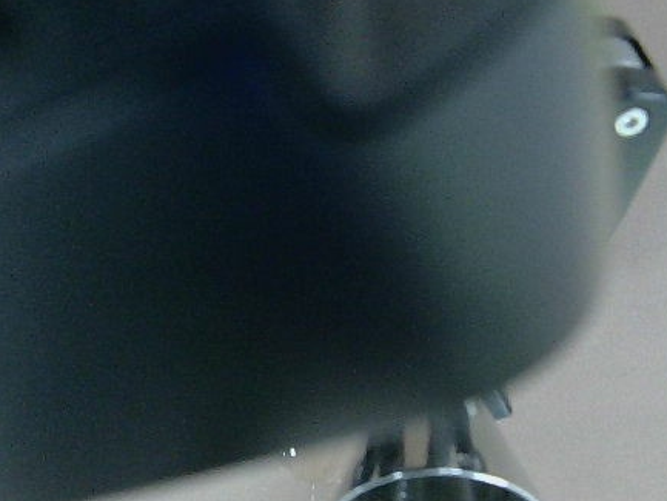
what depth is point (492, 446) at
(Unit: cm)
About 15.0 centimetres.
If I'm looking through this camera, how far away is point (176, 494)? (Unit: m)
About 0.368 metres.
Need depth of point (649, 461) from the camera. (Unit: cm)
About 32.7 centimetres.
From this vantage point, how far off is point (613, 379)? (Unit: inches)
About 12.8 inches.
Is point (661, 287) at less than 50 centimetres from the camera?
Yes.
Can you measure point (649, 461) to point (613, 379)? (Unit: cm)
About 4.3 centimetres.
